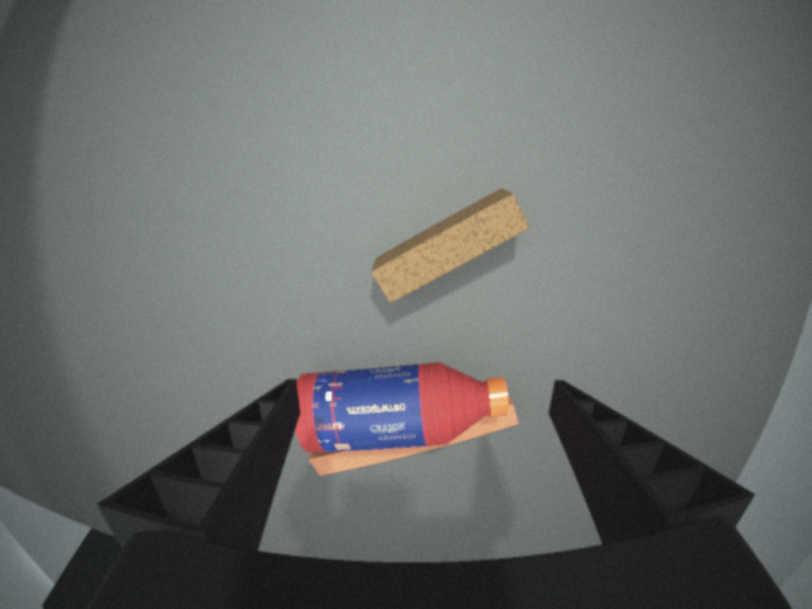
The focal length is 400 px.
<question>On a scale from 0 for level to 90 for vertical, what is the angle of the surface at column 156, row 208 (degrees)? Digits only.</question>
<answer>0</answer>
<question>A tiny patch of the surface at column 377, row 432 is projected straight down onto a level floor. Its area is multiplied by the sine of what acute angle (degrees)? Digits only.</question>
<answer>86</answer>
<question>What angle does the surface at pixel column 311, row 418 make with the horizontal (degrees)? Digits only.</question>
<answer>29</answer>
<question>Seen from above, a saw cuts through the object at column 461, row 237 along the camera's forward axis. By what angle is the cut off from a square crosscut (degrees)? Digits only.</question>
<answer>30</answer>
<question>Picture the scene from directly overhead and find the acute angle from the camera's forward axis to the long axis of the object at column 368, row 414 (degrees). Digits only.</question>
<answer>79</answer>
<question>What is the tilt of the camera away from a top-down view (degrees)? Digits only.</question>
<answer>22</answer>
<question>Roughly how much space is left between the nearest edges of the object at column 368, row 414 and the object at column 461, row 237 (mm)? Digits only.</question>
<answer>55</answer>
